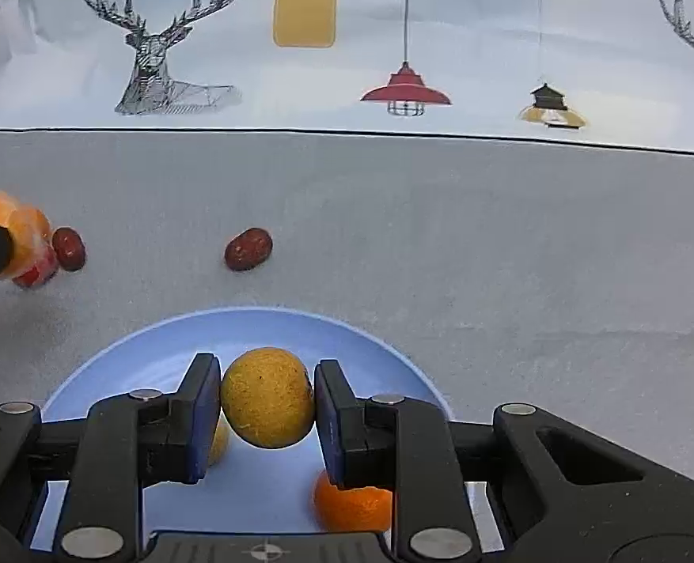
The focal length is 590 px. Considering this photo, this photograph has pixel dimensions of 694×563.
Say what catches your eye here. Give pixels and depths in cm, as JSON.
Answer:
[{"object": "printed backrest cushion", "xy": [432, 4], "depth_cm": 53.2}, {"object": "blue plate", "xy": [131, 360], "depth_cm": 29.2}, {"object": "yellow round fruit", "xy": [267, 397], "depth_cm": 13.5}]

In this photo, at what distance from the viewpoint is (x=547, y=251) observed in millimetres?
382

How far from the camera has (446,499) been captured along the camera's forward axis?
72 millimetres

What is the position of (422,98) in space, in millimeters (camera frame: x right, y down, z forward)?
(72, -167, 527)

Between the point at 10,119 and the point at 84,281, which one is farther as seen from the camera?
the point at 10,119

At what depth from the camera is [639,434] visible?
278 millimetres

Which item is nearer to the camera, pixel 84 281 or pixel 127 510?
pixel 127 510

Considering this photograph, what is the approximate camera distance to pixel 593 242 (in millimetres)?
386

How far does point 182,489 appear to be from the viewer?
0.848ft

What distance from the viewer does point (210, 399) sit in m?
0.12

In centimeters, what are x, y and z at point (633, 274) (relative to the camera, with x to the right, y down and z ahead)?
(19.2, -0.1, 36.3)

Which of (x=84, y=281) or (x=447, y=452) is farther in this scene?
(x=84, y=281)

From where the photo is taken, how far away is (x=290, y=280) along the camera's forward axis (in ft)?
1.20

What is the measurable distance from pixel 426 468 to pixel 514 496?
0.01 m

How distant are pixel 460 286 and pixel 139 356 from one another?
0.19 metres

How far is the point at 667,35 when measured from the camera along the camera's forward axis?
52.1 cm

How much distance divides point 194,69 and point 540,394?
1.473 ft

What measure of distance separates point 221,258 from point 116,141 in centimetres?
19.7
